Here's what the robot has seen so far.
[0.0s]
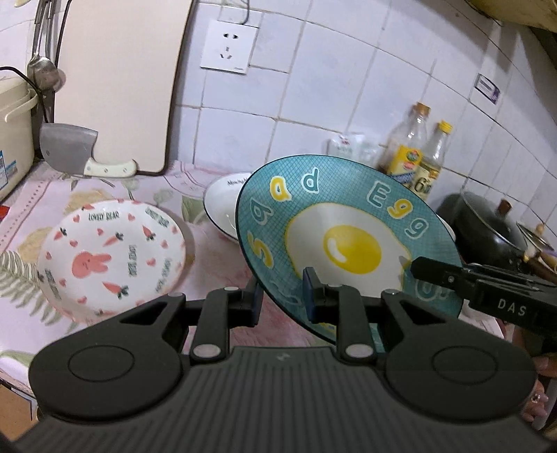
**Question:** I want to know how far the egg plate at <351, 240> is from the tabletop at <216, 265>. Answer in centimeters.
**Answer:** ~18.9 cm

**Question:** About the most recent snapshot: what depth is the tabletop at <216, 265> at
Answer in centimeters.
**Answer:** ~32.9 cm

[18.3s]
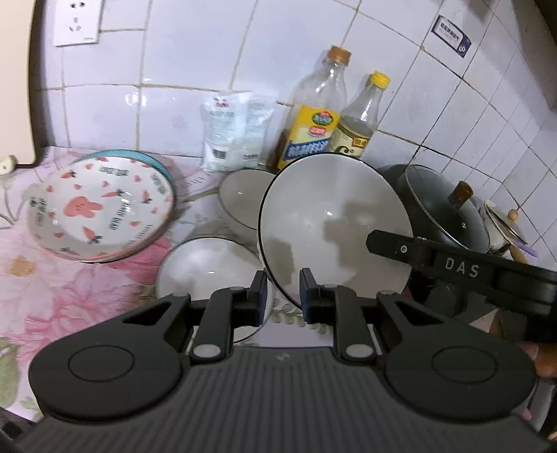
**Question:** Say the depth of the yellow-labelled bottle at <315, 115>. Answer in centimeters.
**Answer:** ~38.7 cm

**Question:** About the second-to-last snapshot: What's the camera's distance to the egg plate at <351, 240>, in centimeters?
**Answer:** ~21.1 cm

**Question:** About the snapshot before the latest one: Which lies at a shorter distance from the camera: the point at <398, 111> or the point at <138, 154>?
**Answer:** the point at <138, 154>

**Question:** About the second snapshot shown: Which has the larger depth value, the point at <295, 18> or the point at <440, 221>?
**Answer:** the point at <440, 221>

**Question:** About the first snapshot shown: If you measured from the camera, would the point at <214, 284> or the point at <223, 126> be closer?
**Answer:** the point at <214, 284>

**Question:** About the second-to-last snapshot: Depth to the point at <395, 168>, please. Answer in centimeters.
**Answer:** ~51.6 cm

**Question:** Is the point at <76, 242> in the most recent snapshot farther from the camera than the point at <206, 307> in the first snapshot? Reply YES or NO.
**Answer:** YES

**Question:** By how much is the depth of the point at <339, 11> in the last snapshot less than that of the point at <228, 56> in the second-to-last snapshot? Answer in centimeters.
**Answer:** 8.7 cm

